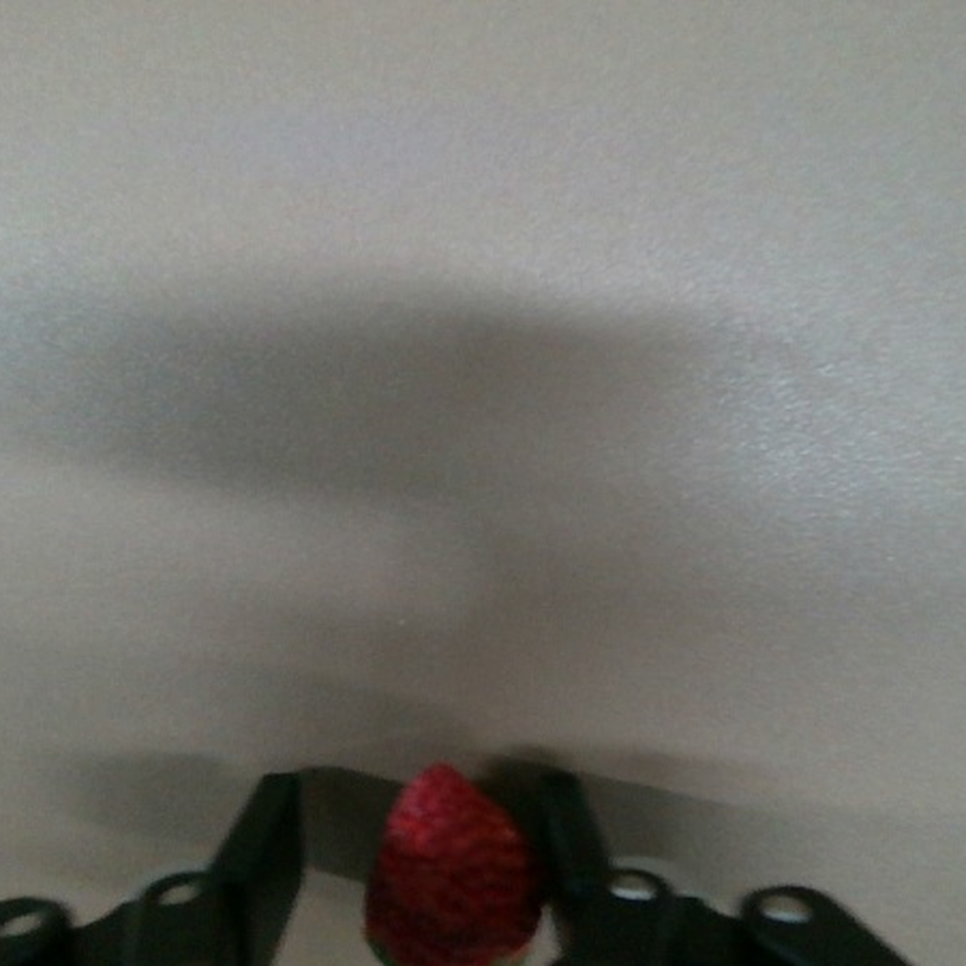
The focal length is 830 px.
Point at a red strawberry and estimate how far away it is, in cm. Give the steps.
Position in the image: (453, 900)
Edge pixels: (377, 863), (540, 910)
Apparent size = sqrt((540 - 377)**2 + (910 - 863)**2) = 170 px
Physical size ~ 2.8 cm
Distance = focal length * physical size / apparent size = 830 * 2.8 / 170 = 13.7 cm
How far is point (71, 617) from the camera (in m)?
0.158
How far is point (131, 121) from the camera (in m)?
0.143
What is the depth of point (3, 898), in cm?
16.9
